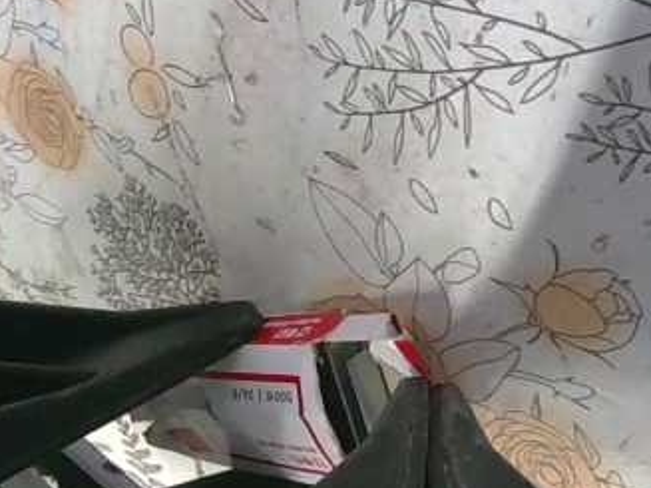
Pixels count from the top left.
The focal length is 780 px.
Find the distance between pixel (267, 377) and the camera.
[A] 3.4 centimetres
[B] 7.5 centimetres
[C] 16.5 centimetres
C
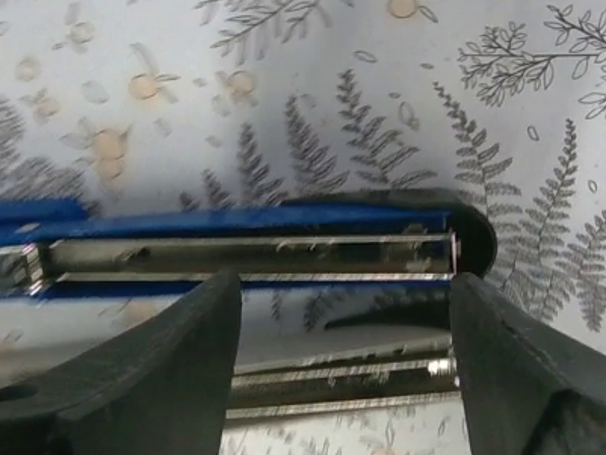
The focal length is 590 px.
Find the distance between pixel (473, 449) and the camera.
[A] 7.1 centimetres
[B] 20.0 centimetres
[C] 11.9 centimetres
C
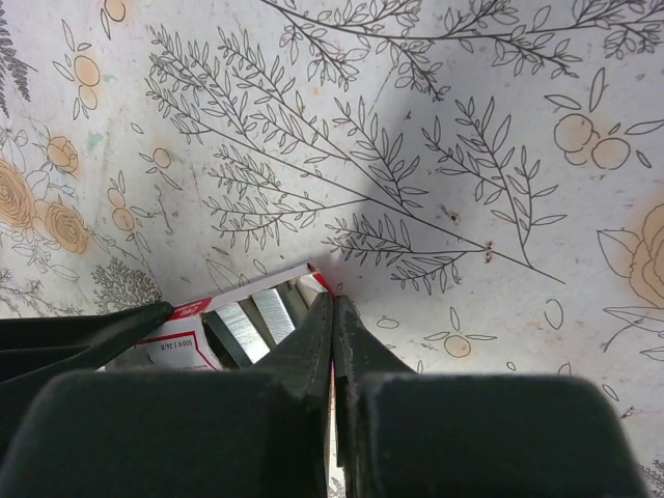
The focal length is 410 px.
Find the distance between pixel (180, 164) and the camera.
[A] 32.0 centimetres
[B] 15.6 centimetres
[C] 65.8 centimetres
B
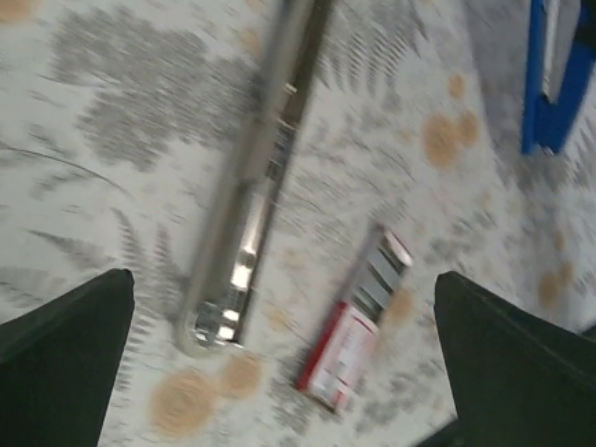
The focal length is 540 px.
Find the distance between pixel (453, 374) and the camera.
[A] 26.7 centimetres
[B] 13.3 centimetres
B
